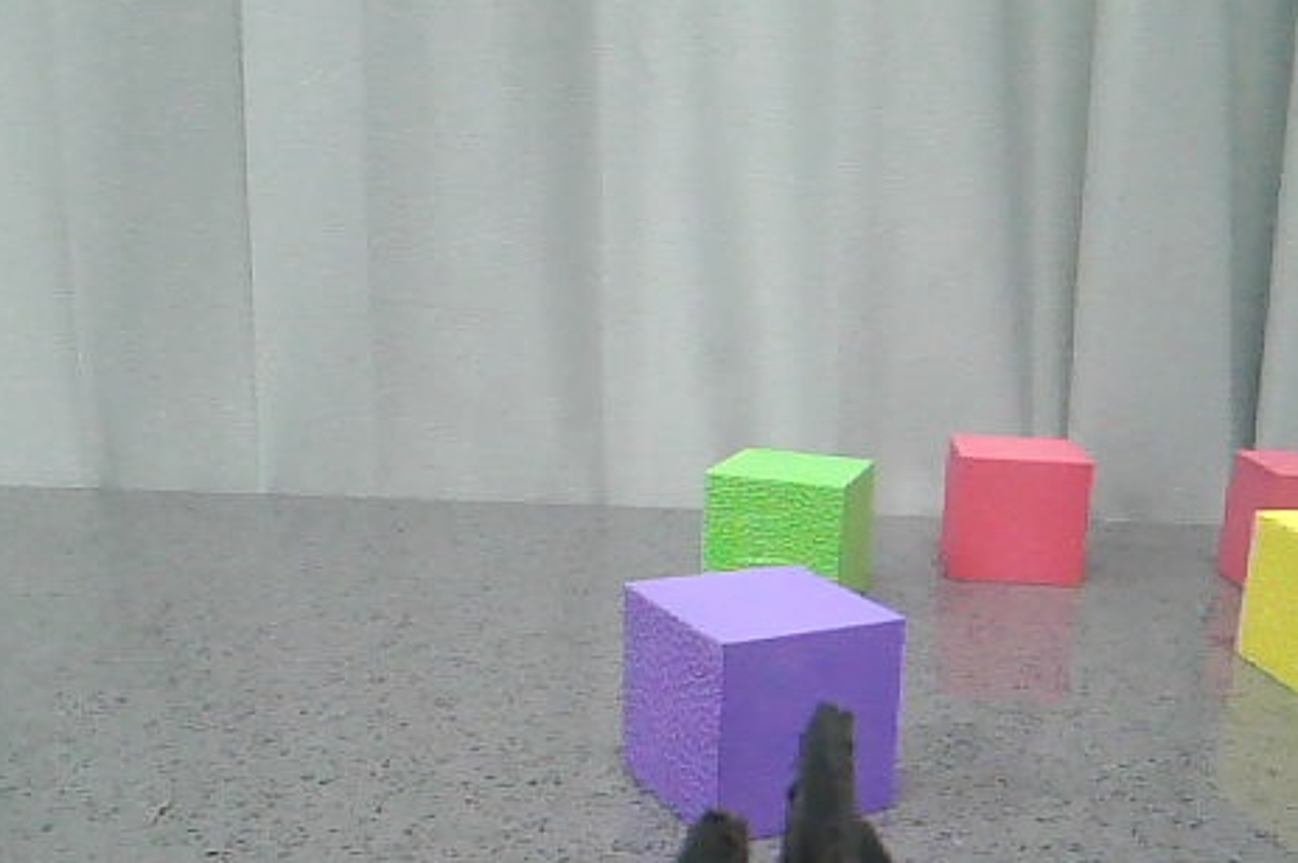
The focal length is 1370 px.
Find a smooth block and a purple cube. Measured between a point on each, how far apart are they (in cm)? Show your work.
Smooth block: at (1013, 491), depth ≈ 63.4 cm
Purple cube: at (733, 654), depth ≈ 35.8 cm
Gap across the image ≈ 13.4 cm
Depth gap = 63.4 − 35.8 = 27.6 cm
Straight-line distance = √(gap across the image² + depth gap²) = √(13.4² + 27.6²) = 30.7 cm
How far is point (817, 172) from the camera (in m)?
0.721
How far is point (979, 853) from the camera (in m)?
0.378
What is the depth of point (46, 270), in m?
0.708
